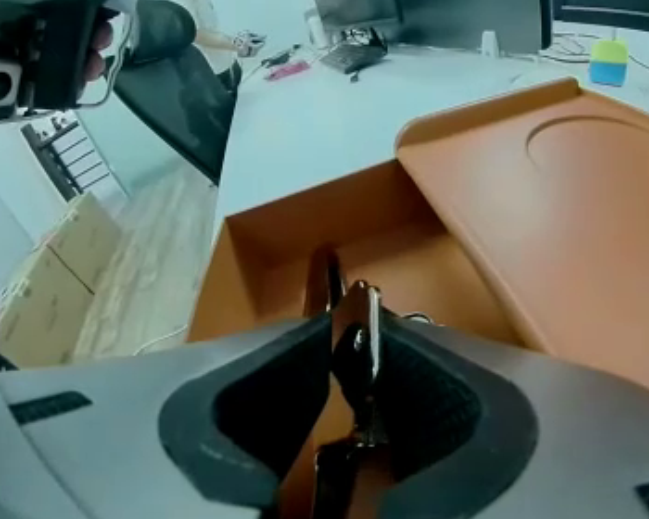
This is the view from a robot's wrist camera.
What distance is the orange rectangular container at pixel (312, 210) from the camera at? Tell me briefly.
The depth is 17.0 cm.
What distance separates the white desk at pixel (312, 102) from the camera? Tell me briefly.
51.9 cm from the camera.
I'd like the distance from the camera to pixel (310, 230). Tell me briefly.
The depth is 18.4 cm.
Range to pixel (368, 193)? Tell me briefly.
It's 16.2 cm away.
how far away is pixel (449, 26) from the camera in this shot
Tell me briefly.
It's 48.5 cm away.
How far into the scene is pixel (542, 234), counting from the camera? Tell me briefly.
8.5 cm or so.
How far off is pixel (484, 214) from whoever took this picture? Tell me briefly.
Close to 10.0 cm.
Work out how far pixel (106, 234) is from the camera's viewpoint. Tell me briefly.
Pixel (106, 234) sits about 195.6 cm away.
